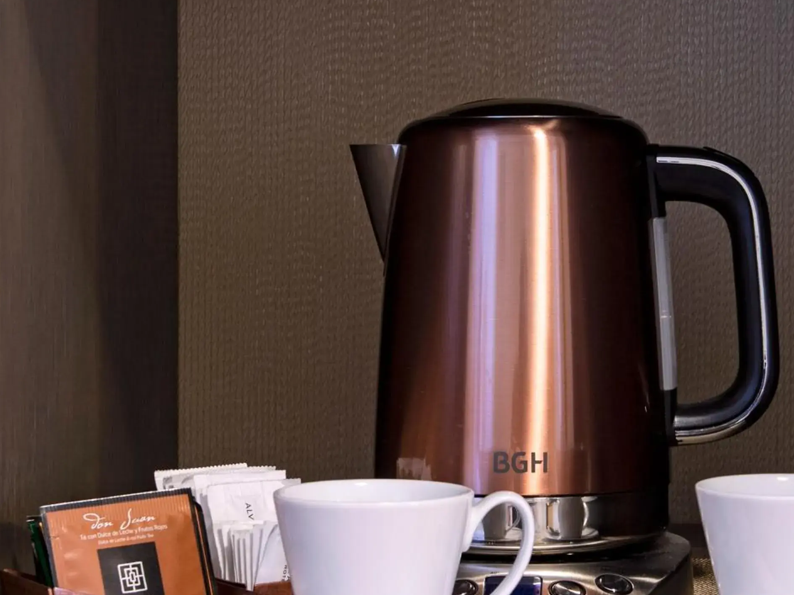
depth excess of the black kettle lid at <523, 110> over the white ceramic cup at <385, 564> (centimetres) = 16
Euclidean distance the white ceramic cup at <385, 564> to the black kettle lid at <523, 110> (centimetres) = 27
closer one (the point at <635, 43>, the electric kettle) = electric kettle
the point at <633, 3> depth (from camera) (centimetres) = 146
camera-to-point at <309, 91> distance (centimetres) = 146
Euclidean distance the point at <633, 3> to the electric kettle at <552, 313> (centimetres) = 35
lens-to-point at <65, 12> distance (centimetres) = 120
